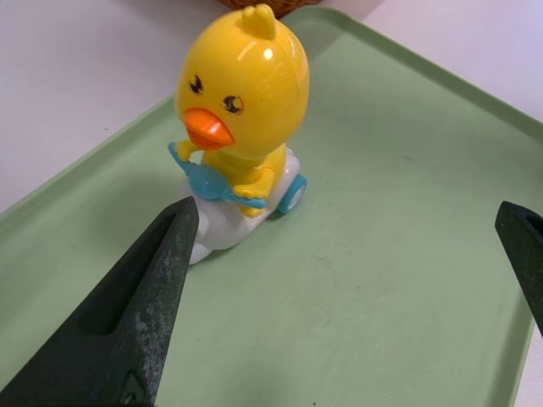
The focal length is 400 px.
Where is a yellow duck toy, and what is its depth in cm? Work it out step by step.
Position in the image: (245, 76)
Edge pixels: (181, 72), (302, 119)
Size in the image = √((302 - 181)² + (119 - 72)²) = 130 px
Actual size ≈ 5.0 cm
Depth = focal length × actual size / size in the image = 400 × 5.0 / 130 = 15.4 cm
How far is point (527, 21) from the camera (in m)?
0.47
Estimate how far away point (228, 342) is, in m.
0.20
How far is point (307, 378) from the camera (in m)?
0.20
